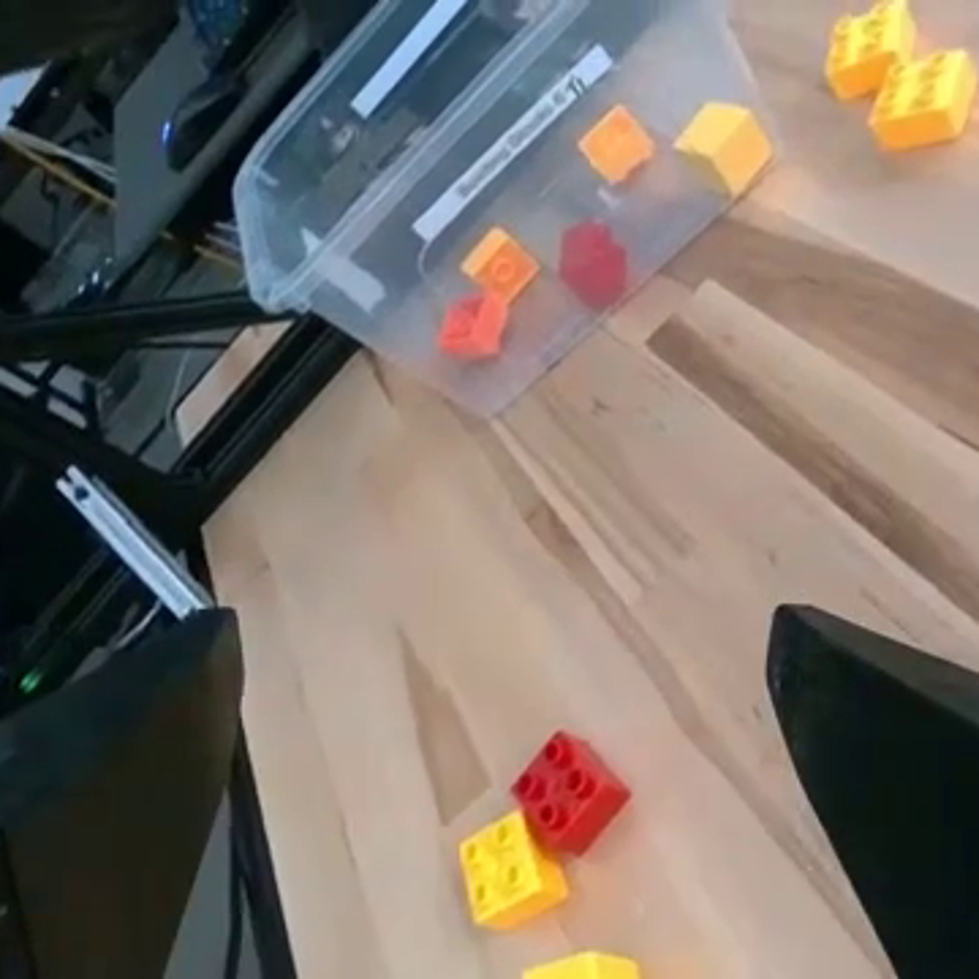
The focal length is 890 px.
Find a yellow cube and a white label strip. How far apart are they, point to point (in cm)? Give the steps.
Yellow cube: at (722, 140), depth ≈ 41.6 cm
White label strip: at (594, 66), depth ≈ 37.1 cm
Offset in the image plane ≈ 7.0 cm
Depth offset = 41.6 − 37.1 = 4.5 cm
Total distance = √(offset in the image plane² + depth offset²) = √(7.0² + 4.5²) = 8.3 cm
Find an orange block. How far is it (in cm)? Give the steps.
Pixel: (618, 148)
Opposite edges: (595, 168), (641, 122)
Span in pixels = √((641 − 595)² + (168 − 122)²) = 65 px
True span ≈ 2.8 cm
Distance = focal length × true span / span in pixels = 890 × 2.8 / 65 = 38.3 cm
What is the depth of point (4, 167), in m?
2.84
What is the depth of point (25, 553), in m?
1.89
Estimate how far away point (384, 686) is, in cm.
45.7
